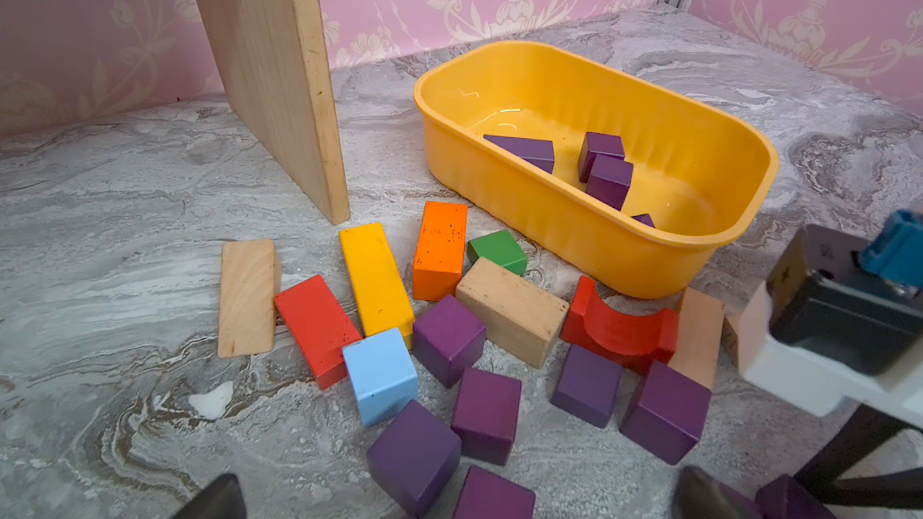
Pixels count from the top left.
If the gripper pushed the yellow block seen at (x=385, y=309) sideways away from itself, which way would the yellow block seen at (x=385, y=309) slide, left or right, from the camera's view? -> Left.
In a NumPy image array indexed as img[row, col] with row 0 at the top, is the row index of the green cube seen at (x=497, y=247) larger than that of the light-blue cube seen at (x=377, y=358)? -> No.
